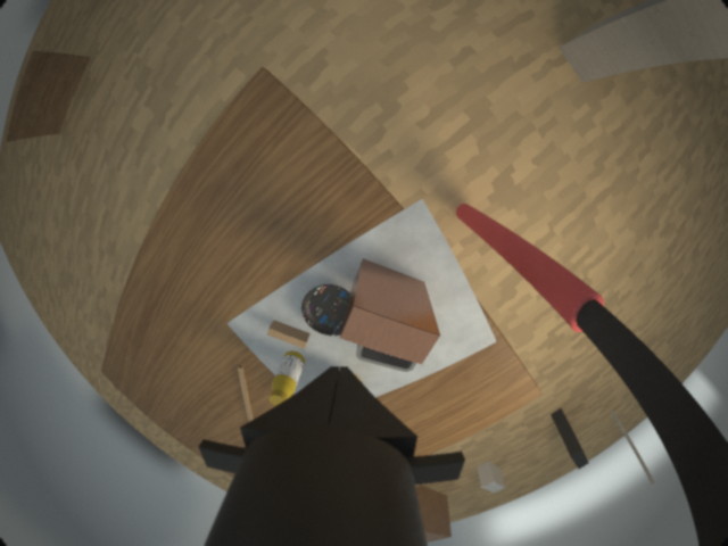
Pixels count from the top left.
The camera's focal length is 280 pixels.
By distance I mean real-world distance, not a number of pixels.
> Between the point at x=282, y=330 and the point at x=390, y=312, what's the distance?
roughly 24.0 cm
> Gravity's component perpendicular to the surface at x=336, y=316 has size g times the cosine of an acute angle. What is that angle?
roughly 0 deg
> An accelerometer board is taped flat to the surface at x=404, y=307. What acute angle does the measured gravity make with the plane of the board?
roughly 0 deg
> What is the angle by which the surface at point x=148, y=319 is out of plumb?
roughly 90 deg
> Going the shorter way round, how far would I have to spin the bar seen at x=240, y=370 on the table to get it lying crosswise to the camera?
roughly 82 deg
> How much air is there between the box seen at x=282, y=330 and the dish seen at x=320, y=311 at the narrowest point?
roughly 2.4 cm
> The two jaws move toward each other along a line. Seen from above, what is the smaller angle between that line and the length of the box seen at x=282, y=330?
roughly 19 deg
